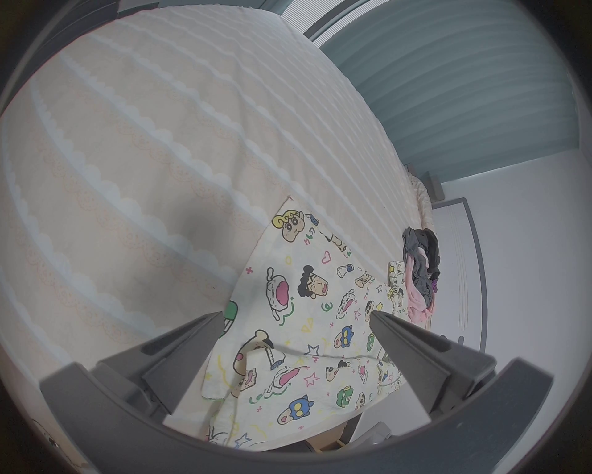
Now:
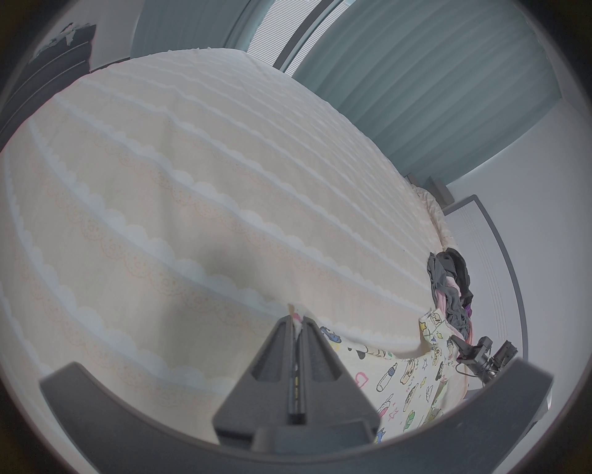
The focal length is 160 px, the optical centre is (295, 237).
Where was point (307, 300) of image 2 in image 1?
[313, 192]
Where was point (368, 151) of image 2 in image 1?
[374, 129]
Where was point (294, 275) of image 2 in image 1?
[308, 175]
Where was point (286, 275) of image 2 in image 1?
[304, 172]
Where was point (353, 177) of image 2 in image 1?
[355, 141]
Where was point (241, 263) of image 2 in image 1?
[280, 155]
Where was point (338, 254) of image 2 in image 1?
[335, 179]
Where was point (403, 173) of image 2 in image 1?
[403, 161]
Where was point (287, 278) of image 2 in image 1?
[304, 174]
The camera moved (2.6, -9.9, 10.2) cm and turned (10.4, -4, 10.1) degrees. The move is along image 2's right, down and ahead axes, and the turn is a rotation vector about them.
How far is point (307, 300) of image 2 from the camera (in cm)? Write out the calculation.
Same point in image 1: (313, 192)
Lens distortion: small
Corrected for the turn = (313, 192) rotated by (-10.4, 4, -10.1) degrees = (318, 218)
Shift in y = 218 - 300 = -82 px
Pixels from centre = 218 - 237 = -19 px
Depth = (focal length * move down - pixels from centre * move ahead) / shift = (160 * (-9.9) - (-19) * 10.2) / (-82) = (-1584 - (-193.8)) / (-82) = -1390.2 / (-82) = 17.0 cm
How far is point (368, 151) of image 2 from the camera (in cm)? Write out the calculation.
Same point in image 1: (374, 129)
Lens distortion: too large to triangulate
Depth by eye: about 64.6 cm
